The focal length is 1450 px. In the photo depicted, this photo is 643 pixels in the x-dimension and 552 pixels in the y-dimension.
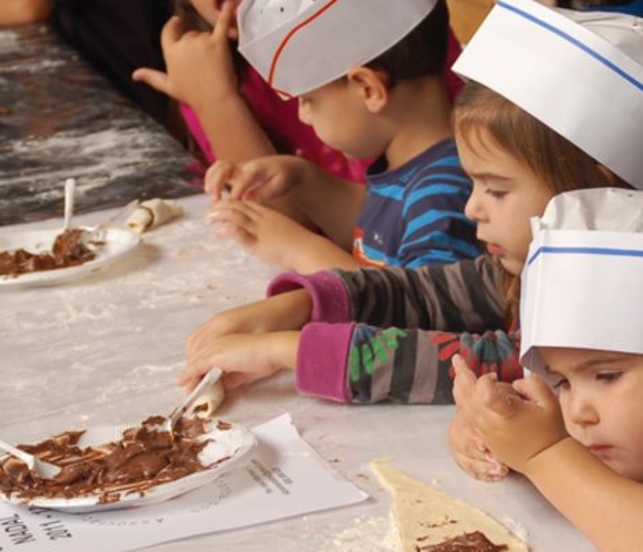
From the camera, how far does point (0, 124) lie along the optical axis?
9.12 ft

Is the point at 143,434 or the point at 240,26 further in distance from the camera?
the point at 240,26

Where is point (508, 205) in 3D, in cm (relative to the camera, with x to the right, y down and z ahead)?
(21, -8, 159)

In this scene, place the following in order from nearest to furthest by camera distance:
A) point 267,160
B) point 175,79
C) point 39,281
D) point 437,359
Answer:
point 437,359 < point 39,281 < point 267,160 < point 175,79

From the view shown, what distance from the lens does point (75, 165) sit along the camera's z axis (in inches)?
96.6

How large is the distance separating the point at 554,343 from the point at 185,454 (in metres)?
0.35

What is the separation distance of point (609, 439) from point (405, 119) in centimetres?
92

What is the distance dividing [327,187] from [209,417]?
990 millimetres

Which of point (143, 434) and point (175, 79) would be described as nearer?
point (143, 434)

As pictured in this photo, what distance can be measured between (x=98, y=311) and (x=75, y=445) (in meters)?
0.42

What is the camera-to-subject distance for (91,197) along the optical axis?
7.39 ft

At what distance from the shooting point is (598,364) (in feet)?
4.13

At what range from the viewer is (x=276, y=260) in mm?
1915

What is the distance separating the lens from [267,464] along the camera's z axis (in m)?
1.33

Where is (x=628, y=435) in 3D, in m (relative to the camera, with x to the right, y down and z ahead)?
(0.27, 0.14, 1.25)

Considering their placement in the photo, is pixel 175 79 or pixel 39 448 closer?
pixel 39 448

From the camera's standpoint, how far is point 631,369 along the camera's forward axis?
124cm

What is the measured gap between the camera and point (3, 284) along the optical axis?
1.84m

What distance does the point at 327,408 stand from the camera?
57.3 inches

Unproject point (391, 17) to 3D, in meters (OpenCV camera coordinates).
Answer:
(0.10, -0.37, 2.04)

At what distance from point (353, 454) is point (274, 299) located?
0.34 m

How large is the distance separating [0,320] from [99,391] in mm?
294

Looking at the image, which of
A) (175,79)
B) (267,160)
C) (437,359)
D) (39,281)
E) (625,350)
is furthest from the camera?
(175,79)
